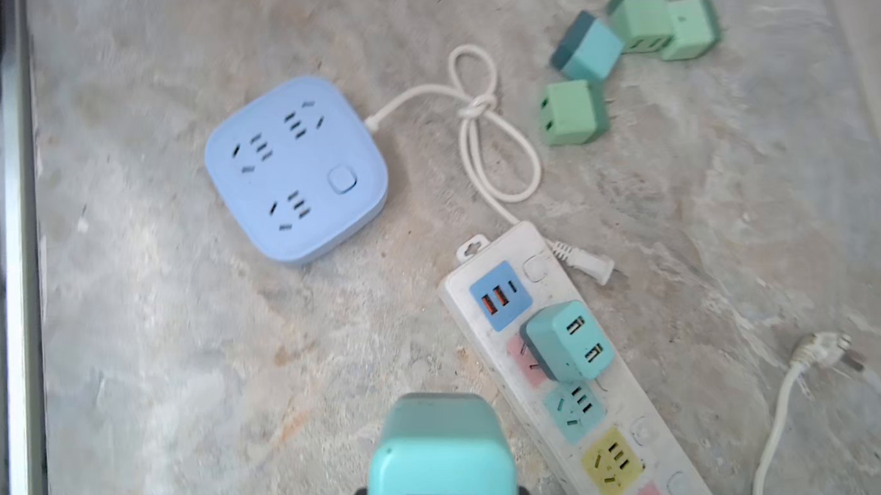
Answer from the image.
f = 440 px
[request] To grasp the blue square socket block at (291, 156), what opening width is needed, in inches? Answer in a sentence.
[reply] A grasp on the blue square socket block at (291, 156) requires a jaw opening of about 4.0 in.
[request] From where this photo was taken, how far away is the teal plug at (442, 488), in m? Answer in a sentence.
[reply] Measured from the camera, the teal plug at (442, 488) is 0.070 m away.
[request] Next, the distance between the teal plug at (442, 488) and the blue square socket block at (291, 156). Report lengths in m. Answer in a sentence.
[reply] The segment joining the teal plug at (442, 488) and the blue square socket block at (291, 156) has a length of 0.253 m.
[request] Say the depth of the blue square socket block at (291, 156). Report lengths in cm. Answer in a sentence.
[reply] The z-distance from the camera to the blue square socket block at (291, 156) is 28.4 cm.
